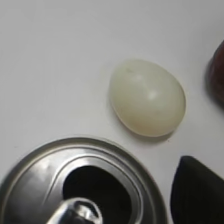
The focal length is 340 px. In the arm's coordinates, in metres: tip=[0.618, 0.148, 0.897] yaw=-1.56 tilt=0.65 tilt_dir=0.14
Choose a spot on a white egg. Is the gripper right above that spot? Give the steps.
White egg: at (147, 97)
Going straight down, the gripper lands at: (89, 188)
Error right in the picture ~ 0.035 m
Error up in the picture ~ 0.050 m
Picture right, in the arm's axes = (cos(yaw), sin(yaw)) = (cos(-1.56), sin(-1.56)) = (0.011, -1.000)
Picture up, in the arm's axes = (-sin(yaw), cos(yaw)) = (1.000, 0.011)
Move = error right * picture right + error up * picture up = 0.035 * (0.011, -1.000) + 0.050 * (1.000, 0.011) = (0.050, -0.034) m
Target = tip + move = (0.618, 0.148) + (0.050, -0.034) = (0.668, 0.114) m
Distance to move = sqrt(0.050**2 + (-0.034)**2) = 0.060 m
Lined up (within 0.02 m)? 0.060 >= 0.02, so no
